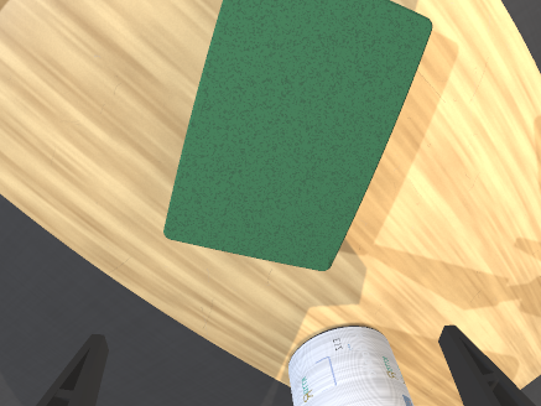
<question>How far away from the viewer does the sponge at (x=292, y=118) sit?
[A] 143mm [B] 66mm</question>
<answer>[A] 143mm</answer>
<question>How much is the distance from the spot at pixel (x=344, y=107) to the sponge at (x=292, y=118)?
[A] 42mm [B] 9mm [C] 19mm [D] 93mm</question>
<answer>[C] 19mm</answer>
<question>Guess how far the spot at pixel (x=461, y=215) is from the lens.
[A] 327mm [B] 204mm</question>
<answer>[B] 204mm</answer>
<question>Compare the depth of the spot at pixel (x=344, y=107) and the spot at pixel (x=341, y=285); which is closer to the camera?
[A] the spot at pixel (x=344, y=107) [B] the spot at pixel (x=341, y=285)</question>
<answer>[A] the spot at pixel (x=344, y=107)</answer>
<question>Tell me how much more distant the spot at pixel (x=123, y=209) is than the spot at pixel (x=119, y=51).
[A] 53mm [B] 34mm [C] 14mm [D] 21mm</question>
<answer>[B] 34mm</answer>
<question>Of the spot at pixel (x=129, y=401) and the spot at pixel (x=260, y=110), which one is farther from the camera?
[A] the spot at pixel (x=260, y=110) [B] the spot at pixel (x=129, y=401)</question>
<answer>[B] the spot at pixel (x=129, y=401)</answer>
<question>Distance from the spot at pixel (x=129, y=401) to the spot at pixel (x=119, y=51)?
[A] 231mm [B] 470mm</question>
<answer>[A] 231mm</answer>
